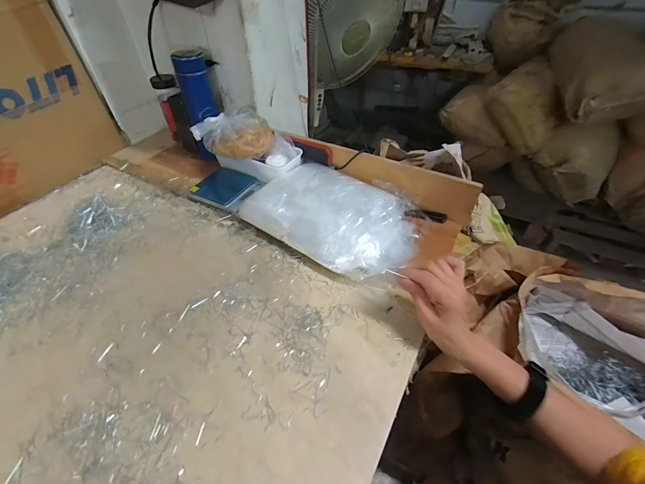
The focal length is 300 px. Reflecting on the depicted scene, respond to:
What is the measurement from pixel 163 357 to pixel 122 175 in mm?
486

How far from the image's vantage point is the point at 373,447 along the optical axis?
0.323m

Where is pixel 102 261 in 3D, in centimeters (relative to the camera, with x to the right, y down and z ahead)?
(-36.8, 3.2, 50.6)

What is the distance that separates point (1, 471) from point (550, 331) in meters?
0.817

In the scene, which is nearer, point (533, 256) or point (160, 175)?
point (533, 256)

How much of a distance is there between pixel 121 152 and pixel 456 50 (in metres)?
1.805

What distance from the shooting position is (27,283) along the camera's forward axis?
1.545ft

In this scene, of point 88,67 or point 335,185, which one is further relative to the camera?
point 88,67

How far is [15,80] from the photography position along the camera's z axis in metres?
0.542

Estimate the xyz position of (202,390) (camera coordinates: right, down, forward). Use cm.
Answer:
(-14.4, 17.8, 36.3)

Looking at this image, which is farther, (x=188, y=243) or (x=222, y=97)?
(x=222, y=97)

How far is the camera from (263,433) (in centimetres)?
33.1

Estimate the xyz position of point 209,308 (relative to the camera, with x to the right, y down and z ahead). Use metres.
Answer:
(-0.163, 0.096, 0.437)

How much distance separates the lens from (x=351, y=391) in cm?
36.3

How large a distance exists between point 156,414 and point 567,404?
18.31 inches

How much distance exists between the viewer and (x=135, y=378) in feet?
1.222

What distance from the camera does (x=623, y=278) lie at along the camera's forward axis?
138.2 cm

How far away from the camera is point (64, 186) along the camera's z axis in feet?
2.166

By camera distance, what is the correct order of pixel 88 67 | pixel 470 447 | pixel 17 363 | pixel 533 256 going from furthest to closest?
pixel 470 447
pixel 88 67
pixel 533 256
pixel 17 363

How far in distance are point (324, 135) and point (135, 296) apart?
170.7 cm

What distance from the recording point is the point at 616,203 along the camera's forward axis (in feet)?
4.563

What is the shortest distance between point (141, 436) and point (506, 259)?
0.625 m

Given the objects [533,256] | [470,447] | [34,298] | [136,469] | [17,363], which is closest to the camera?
[136,469]
